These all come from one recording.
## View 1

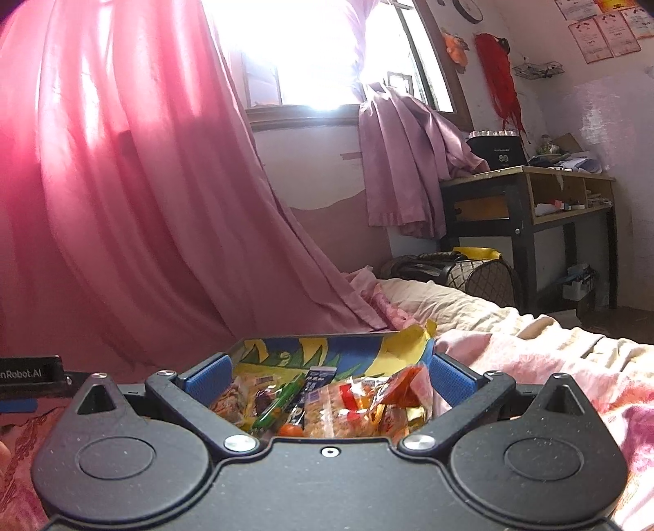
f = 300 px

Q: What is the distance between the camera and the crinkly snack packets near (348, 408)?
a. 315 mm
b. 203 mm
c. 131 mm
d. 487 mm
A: a
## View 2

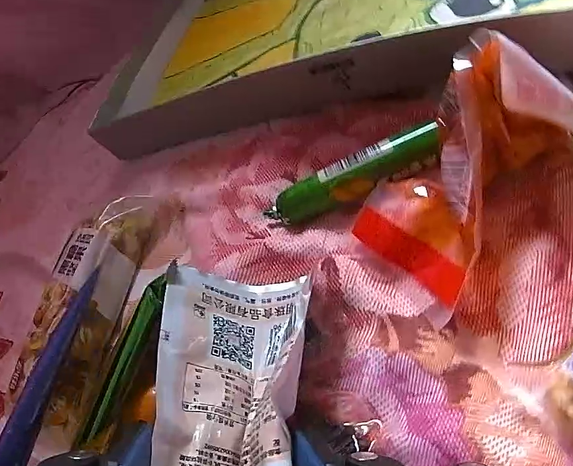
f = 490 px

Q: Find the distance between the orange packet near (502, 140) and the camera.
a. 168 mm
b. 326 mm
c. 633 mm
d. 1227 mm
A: a
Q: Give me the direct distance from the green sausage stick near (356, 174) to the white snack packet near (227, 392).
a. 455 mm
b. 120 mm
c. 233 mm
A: b
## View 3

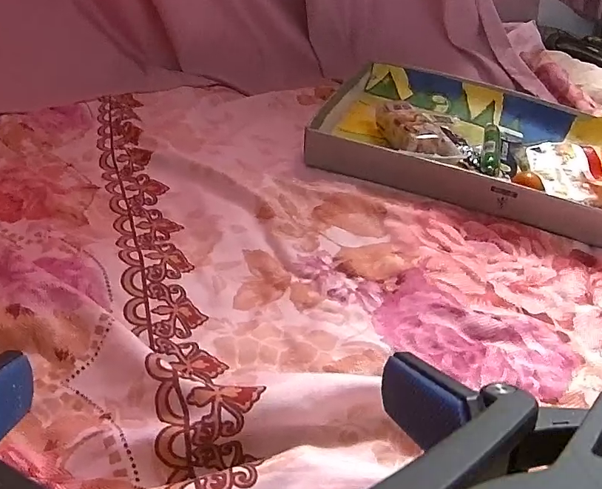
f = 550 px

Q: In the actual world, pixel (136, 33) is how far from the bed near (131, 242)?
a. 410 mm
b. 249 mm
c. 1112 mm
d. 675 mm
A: a
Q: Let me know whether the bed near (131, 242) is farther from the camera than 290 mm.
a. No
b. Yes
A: b
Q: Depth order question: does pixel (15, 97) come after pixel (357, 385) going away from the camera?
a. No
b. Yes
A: b
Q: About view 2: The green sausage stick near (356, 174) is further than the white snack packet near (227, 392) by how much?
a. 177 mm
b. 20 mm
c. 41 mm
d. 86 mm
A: d
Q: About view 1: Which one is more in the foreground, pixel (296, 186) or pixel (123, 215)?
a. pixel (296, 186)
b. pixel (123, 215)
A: b
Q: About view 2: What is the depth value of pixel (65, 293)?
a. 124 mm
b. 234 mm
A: b
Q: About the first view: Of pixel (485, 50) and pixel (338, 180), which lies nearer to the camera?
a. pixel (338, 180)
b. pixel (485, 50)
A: a
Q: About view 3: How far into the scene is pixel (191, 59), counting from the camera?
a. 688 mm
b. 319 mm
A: a
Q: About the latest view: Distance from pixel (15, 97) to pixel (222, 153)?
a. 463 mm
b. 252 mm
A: b
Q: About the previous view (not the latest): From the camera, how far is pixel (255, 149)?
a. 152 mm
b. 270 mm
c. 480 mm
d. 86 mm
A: b
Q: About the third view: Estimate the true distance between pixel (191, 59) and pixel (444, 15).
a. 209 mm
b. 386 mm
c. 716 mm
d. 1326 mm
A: b
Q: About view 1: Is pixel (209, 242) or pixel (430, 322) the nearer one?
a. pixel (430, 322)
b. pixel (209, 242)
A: a
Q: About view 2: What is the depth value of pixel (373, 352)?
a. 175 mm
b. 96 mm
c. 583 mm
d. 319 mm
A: a
